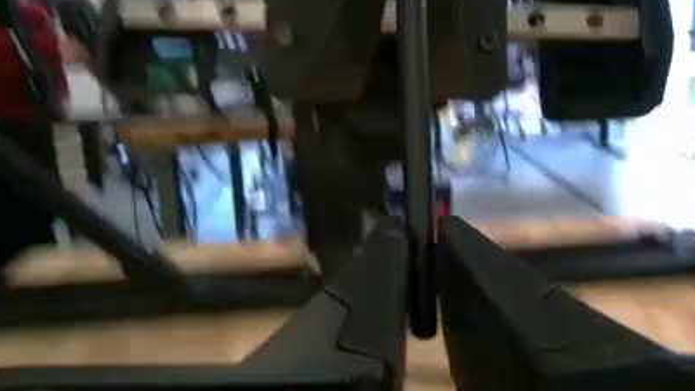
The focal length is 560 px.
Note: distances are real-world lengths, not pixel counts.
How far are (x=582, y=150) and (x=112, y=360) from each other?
4.095 m

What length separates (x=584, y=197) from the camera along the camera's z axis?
314.6cm

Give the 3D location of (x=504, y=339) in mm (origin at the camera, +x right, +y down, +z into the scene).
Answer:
(19, 18, 70)

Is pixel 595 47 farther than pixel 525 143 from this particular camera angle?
No

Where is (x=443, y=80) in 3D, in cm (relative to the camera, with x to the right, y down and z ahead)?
(2.5, -3.0, 14.4)

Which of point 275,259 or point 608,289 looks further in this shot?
point 275,259

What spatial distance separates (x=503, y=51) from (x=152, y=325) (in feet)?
1.462

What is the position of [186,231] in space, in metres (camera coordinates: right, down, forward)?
(-0.439, 0.097, 1.594)

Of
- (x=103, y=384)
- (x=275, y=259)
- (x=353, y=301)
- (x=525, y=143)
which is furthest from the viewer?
(x=525, y=143)

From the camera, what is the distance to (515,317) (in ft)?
0.225

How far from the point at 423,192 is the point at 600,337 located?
0.153 ft

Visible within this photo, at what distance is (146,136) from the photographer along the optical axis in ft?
4.931

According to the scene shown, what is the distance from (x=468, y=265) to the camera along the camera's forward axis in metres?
0.084

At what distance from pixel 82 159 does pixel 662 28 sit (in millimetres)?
1626

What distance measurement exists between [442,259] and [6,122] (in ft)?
5.398

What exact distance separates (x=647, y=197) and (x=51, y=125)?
2.919 meters

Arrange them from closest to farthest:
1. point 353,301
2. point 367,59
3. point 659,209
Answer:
point 353,301
point 367,59
point 659,209

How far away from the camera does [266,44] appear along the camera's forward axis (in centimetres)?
16.3

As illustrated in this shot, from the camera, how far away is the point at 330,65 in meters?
0.147

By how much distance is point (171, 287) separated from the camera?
51.7 cm

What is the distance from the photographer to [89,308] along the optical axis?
0.525 m

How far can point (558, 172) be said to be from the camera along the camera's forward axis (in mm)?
3602

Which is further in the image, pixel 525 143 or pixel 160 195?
pixel 525 143
